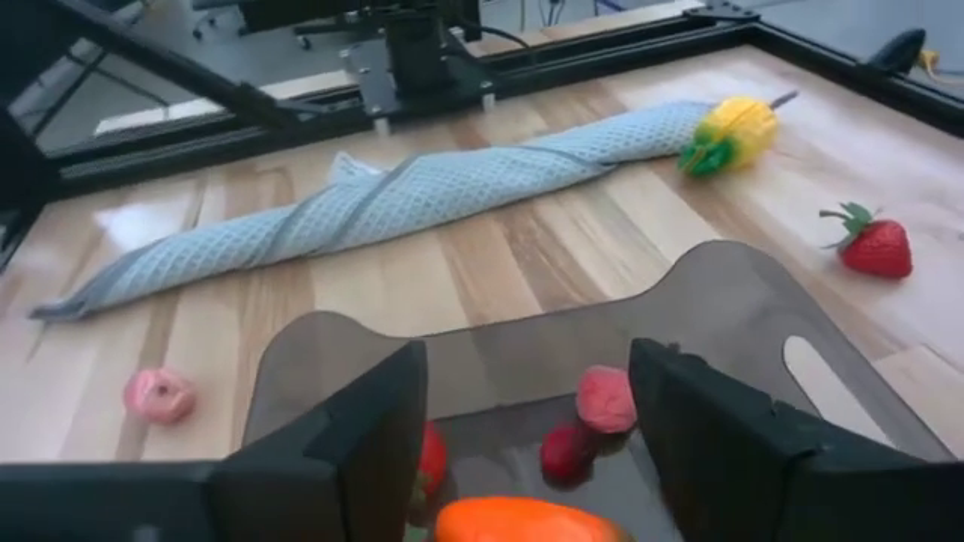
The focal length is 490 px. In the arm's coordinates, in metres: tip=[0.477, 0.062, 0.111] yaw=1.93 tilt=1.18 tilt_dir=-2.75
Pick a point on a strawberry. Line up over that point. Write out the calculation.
Strawberry: pixel (875, 247)
Spot straight below the gripper: (534, 513)
Error right in the image ≈ 0.199 m
Error up in the image ≈ 0.139 m
Image right, in the arm's axes = (cos(yaw), sin(yaw)) = (cos(1.93), sin(1.93)) = (-0.352, 0.936)
Image up, in the arm's axes = (-sin(yaw), cos(yaw)) = (-0.936, -0.352)
Move = error right × image right + error up × image up = 0.199 × (-0.352, 0.936) + 0.139 × (-0.936, -0.352) = (-0.200, 0.137) m
Goal = tip + move = (0.477, 0.062) + (-0.200, 0.137) = (0.277, 0.199) m
Distance to move = √((-0.200)² + 0.137²) = 0.242 m
Lined up before the move (within 0.02 m)? 0.242 ≥ 0.02, so no
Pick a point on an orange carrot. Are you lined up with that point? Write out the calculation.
Orange carrot: pixel (484, 518)
Spot straight below the gripper: (534, 513)
Error right in the image ≈ -0.018 m
Error up in the image ≈ 0.000 m
Image right, in the arm's axes = (cos(yaw), sin(yaw)) = (cos(1.93), sin(1.93)) = (-0.352, 0.936)
Image up, in the arm's axes = (-sin(yaw), cos(yaw)) = (-0.936, -0.352)
Move = error right × image right + error up × image up = -0.018 × (-0.352, 0.936) + 0.000 × (-0.936, -0.352) = (0.006, -0.017) m
Goal = tip + move = (0.477, 0.062) + (0.006, -0.017) = (0.483, 0.045) m
Distance to move = √(0.006² + (-0.017)²) = 0.018 m
Lined up (within 0.02 m)? 0.018 < 0.02, so yes
